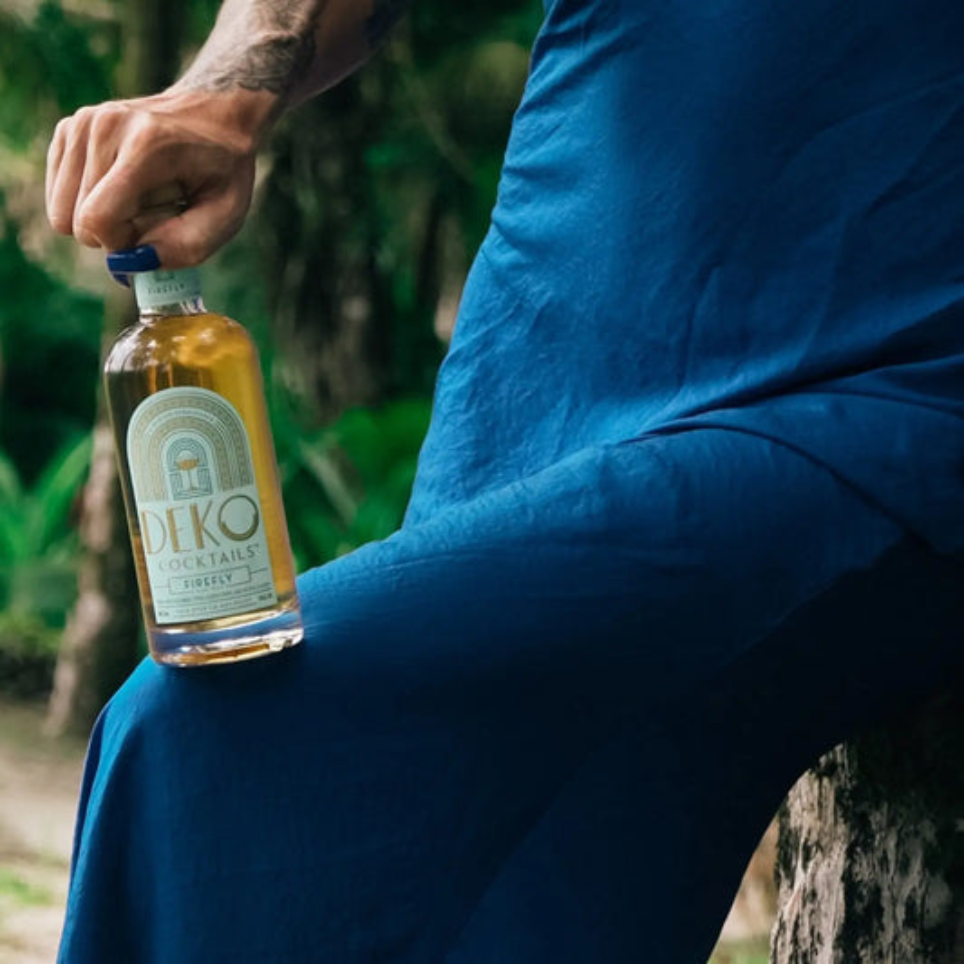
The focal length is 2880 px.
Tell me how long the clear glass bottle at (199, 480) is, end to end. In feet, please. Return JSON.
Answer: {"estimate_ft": 0.7}
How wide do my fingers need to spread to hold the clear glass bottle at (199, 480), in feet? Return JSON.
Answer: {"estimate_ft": 0.3}
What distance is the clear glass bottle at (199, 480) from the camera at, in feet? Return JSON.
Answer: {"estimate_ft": 4.8}
